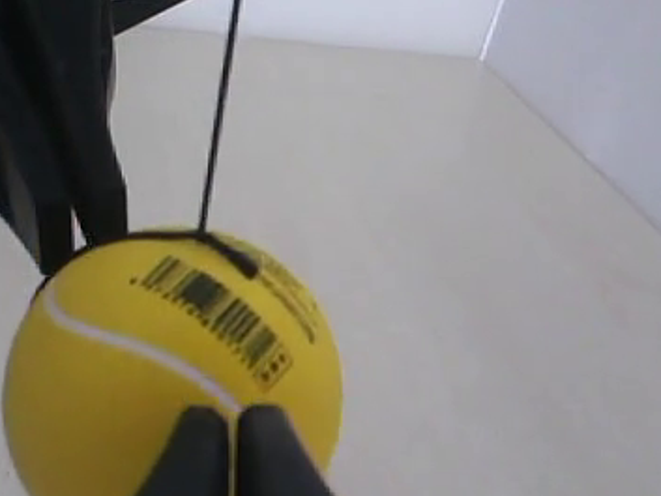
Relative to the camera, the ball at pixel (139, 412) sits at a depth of 4.6 inches.
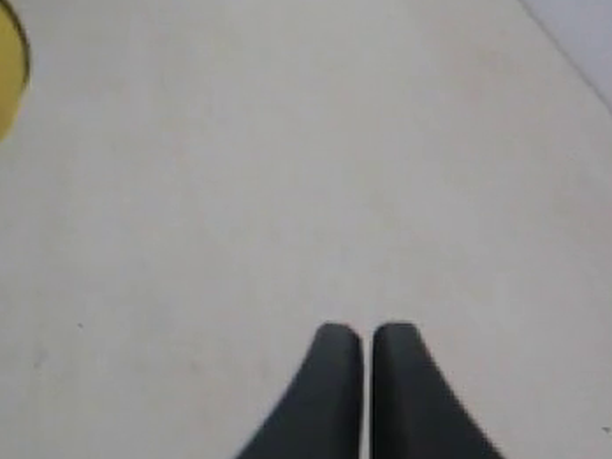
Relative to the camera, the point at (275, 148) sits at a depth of 20.5 inches.
